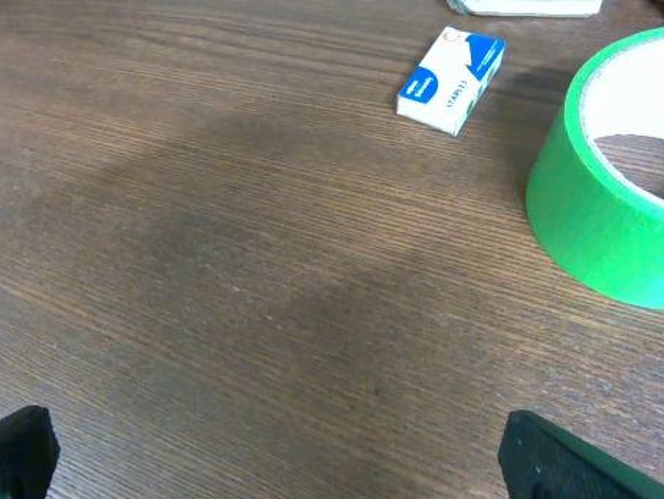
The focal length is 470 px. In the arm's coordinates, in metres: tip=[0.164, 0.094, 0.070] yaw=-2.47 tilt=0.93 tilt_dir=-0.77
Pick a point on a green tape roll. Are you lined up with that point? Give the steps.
Green tape roll: pixel (653, 253)
Where the gripper would land if lowered straight down: (320, 463)
Gap right in the image ≈ 0.113 m
Gap up in the image ≈ 0.058 m
Image right, in the arm's axes = (cos(yaw), sin(yaw)) = (cos(-2.47), sin(-2.47)) = (-0.783, -0.622)
Image up, in the arm's axes = (-sin(yaw), cos(yaw)) = (0.622, -0.783)
Move = gap right × image right + gap up × image up = 0.113 × (-0.783, -0.622) + 0.058 × (0.622, -0.783) = (-0.052, -0.116) m
Goal = tip + move = (0.164, 0.094) + (-0.052, -0.116) = (0.112, -0.022) m
Length of the move = √((-0.052)² + (-0.116)²) = 0.127 m
Lined up (within 0.02 m)? 0.127 ≥ 0.02, so no
